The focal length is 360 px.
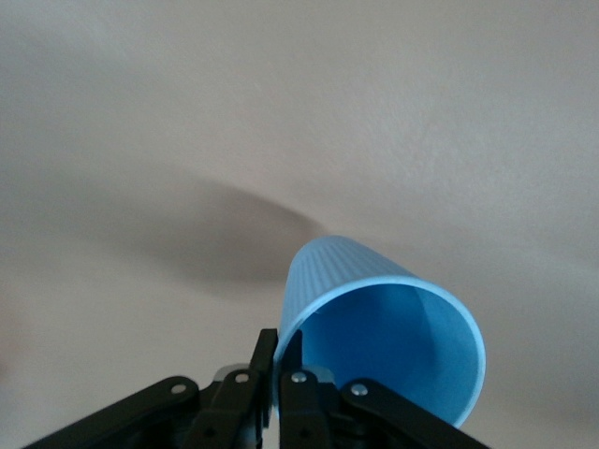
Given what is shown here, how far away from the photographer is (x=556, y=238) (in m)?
0.284

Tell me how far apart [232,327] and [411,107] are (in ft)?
0.673

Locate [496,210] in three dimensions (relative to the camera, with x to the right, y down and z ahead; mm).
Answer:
(146, -13, 271)

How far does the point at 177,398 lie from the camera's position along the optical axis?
0.108 meters

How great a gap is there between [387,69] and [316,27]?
52 mm

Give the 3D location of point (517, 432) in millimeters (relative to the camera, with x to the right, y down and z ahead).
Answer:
(201, 191, 337)

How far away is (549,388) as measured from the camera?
325 millimetres

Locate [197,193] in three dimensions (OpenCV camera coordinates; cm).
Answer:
(-7.1, -2.4, 24.4)

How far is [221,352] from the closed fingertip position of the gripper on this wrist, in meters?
0.135

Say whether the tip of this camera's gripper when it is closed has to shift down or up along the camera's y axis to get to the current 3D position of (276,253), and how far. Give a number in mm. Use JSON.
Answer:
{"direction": "up", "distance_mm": 44}

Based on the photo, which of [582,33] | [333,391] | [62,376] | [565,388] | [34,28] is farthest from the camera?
[565,388]

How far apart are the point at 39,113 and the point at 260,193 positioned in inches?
5.60

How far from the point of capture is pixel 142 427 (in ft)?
0.321

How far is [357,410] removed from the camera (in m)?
0.105

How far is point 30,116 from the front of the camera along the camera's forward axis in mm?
218

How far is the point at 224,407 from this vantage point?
0.101 meters

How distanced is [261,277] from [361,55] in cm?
16.6

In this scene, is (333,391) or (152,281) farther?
(152,281)

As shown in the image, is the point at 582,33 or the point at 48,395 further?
the point at 48,395

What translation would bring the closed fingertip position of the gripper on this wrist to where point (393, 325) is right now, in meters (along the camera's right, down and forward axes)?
(0.061, -0.009, 0.036)

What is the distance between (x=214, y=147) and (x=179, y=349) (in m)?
0.157

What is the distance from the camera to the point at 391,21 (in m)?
0.226

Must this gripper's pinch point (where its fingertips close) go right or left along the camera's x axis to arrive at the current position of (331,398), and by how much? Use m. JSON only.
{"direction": "right", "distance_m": 0.020}

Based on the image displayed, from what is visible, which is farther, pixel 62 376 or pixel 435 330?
pixel 62 376

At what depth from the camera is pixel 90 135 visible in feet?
0.740

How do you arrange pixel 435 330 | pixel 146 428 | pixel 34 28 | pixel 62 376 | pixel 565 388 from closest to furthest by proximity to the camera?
pixel 146 428
pixel 435 330
pixel 34 28
pixel 62 376
pixel 565 388

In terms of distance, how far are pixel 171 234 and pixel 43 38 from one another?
0.135 meters
